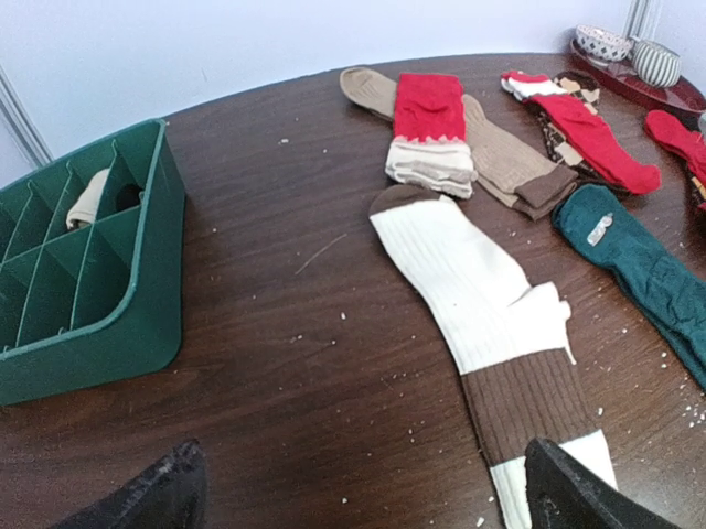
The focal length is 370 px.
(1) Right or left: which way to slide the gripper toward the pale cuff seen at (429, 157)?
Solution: To bring the tool in line with the pale cuff seen at (429, 157), nudge it right.
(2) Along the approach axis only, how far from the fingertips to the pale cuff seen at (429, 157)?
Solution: The axial distance from the jaws to the pale cuff seen at (429, 157) is 11.4in.
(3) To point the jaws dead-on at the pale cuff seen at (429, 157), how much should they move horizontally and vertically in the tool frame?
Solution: The alignment correction needed for the pale cuff seen at (429, 157) in gripper coordinates is 2.3in right and 1.9in up.
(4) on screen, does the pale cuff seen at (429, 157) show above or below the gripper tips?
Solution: In the 2D image, the pale cuff seen at (429, 157) is above the gripper tips.
